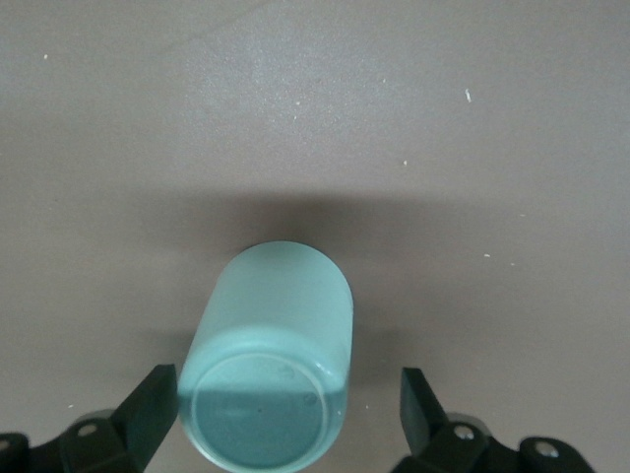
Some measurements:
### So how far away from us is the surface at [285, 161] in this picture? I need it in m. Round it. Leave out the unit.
0.18

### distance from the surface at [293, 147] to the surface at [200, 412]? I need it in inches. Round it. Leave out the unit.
5

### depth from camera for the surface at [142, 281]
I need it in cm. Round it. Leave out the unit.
20

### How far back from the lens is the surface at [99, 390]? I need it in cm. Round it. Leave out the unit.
21

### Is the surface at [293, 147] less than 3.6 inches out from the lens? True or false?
false

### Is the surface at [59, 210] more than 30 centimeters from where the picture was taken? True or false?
false

